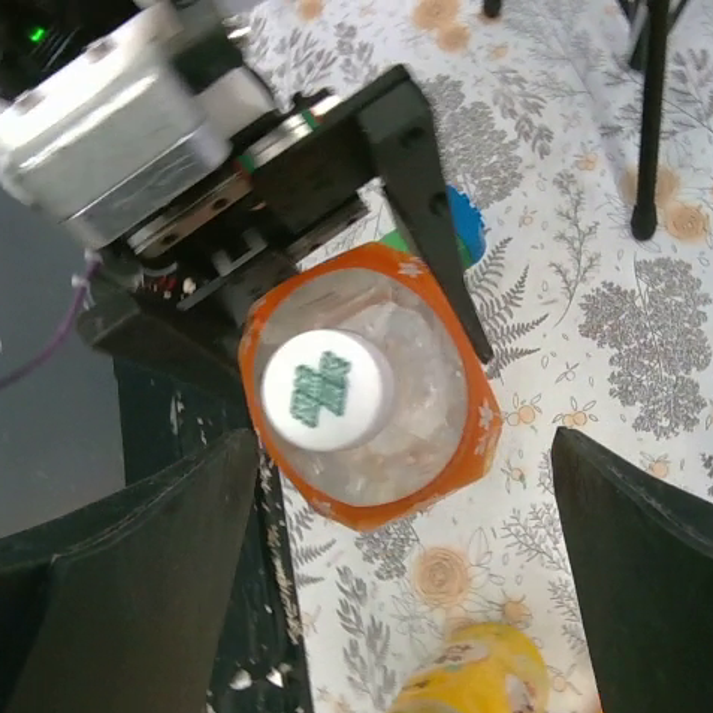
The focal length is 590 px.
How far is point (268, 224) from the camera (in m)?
0.22
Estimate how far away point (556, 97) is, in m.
0.49
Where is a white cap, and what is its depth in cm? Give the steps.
Pixel: (328, 380)
Edges: (260, 390), (393, 390)
Apparent size = 393 - 260 = 133 px
Actual size ~ 3.1 cm
Depth = focal length * actual size / apparent size = 590 * 3.1 / 133 = 13.8 cm
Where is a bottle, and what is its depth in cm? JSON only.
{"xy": [374, 411], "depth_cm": 13.7}
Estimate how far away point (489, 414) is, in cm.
19.3
